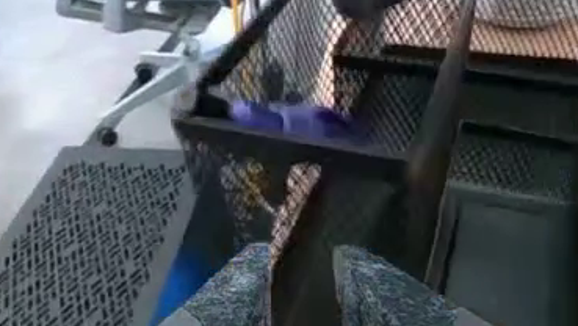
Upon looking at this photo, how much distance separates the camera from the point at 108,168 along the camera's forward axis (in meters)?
0.701

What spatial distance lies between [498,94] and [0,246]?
600 millimetres

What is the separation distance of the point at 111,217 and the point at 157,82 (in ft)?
3.626

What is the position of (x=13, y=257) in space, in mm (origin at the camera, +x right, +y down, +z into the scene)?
(-334, 115, 591)

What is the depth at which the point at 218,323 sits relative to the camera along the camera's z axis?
69 millimetres

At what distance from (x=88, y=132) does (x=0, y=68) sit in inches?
29.61

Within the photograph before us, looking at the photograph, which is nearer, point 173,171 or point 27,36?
point 173,171

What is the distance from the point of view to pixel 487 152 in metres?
0.220

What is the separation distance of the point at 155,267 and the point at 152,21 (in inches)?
36.74

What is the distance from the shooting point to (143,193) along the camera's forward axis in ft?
2.170

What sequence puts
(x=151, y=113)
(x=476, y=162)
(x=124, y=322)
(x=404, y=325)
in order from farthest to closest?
(x=151, y=113) → (x=124, y=322) → (x=476, y=162) → (x=404, y=325)

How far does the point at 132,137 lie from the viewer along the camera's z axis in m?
1.679

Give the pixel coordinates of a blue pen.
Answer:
(290, 116)

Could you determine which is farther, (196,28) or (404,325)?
(196,28)

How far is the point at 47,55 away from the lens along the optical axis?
2.184 meters

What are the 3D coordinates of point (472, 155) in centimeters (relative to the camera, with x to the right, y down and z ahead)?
(7.8, -0.3, 22.0)

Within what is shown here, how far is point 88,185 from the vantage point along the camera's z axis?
67.9 centimetres

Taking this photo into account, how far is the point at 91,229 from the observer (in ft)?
2.029
